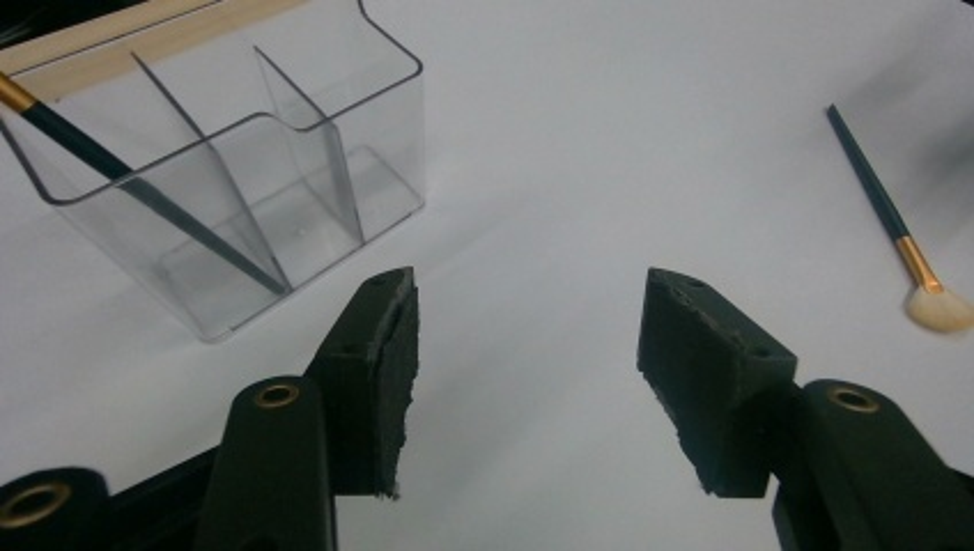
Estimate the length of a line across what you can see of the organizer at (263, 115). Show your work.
Actual span ≈ 12.8 cm
Edges: (82, 230), (386, 36)
Span in the image = √((386 − 82)² + (230 − 36)²) = 361 px
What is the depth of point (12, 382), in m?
0.207
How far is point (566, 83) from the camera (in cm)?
32.4
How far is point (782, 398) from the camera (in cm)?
7.0
